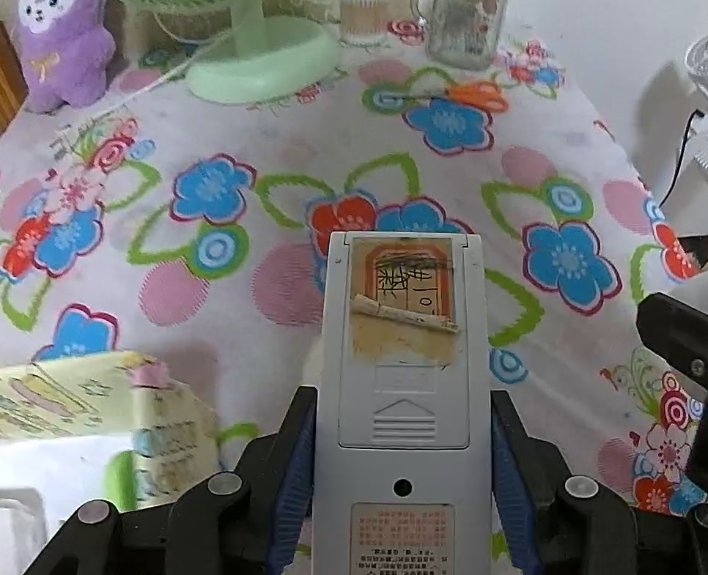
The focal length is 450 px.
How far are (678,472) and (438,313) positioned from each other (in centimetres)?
24.4

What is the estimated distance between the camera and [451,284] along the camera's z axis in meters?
0.118

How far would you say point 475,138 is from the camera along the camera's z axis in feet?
1.239

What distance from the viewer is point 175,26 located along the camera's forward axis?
1.577 ft

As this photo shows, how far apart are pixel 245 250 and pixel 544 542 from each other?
0.936 feet

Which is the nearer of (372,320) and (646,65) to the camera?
(372,320)

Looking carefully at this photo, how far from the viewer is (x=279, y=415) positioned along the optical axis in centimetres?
25.4

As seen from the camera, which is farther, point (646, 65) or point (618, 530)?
point (646, 65)

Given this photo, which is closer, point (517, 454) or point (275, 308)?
point (517, 454)

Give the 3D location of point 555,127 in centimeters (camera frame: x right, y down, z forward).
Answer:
(19.5, -15.8, 39.2)

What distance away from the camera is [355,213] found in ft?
1.093

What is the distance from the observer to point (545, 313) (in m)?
0.285

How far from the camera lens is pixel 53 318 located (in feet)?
0.948

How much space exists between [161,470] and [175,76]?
45.3cm

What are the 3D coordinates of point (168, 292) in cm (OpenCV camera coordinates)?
(-13.2, 0.4, 30.0)

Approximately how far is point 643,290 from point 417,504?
28.8cm

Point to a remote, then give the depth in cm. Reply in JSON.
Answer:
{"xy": [402, 431], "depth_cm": 10.4}

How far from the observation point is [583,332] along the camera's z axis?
277mm
